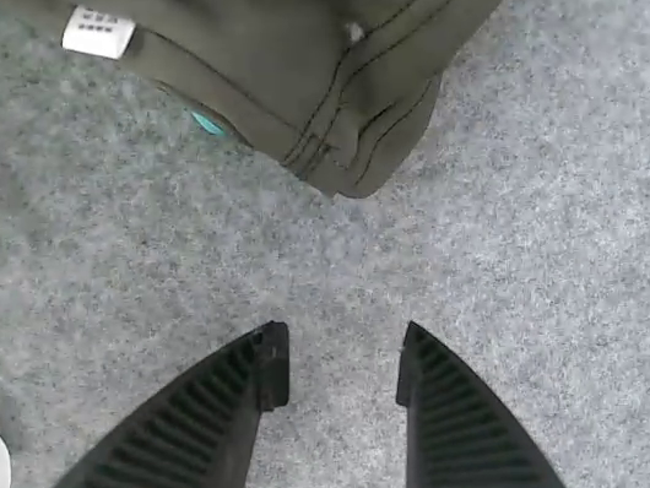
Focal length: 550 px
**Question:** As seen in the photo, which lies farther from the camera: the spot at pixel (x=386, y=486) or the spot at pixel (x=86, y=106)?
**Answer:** spot at pixel (x=386, y=486)

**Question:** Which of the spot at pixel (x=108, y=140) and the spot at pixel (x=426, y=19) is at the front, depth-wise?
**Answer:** spot at pixel (x=426, y=19)

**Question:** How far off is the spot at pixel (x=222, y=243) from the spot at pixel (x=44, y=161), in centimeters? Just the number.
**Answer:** 6.7

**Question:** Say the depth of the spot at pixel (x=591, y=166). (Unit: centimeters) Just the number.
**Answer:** 20.4

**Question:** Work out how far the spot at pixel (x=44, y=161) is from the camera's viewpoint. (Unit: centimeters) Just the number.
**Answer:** 19.4

